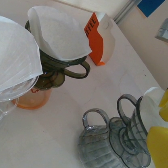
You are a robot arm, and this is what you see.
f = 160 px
left or right the green dripper located at (57, 66): left
the orange pot located at (33, 98) L/R: left
estimated depth of the orange pot located at (33, 98) (inches): 13.6
